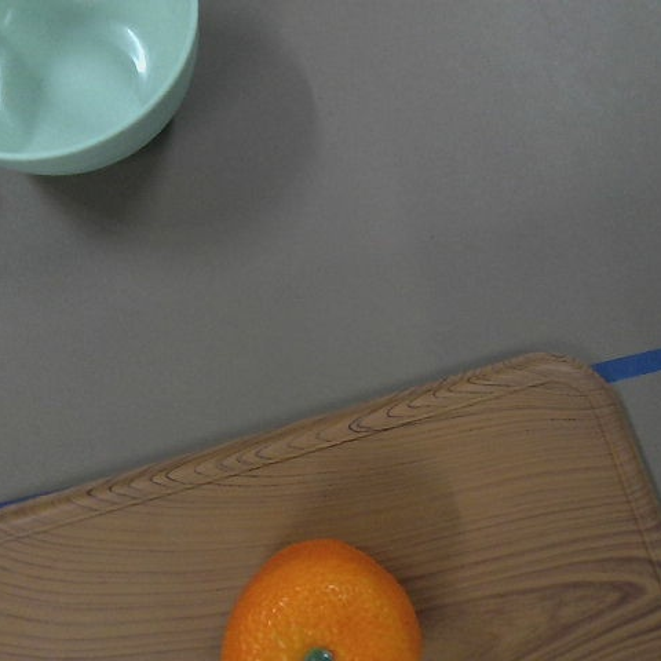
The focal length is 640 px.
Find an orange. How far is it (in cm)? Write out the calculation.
Position in the image: (321, 602)
Opposite edges: (238, 599), (408, 599)
Size in pixels = 408 − 238 = 170 px
Physical size ≈ 6.0 cm
Distance from the camera = focal length × physical size ÷ size in pixels = 640 × 6.0 ÷ 170 = 22.6 cm
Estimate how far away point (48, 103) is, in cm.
31.6
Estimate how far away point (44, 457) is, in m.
0.288
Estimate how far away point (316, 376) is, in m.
0.295
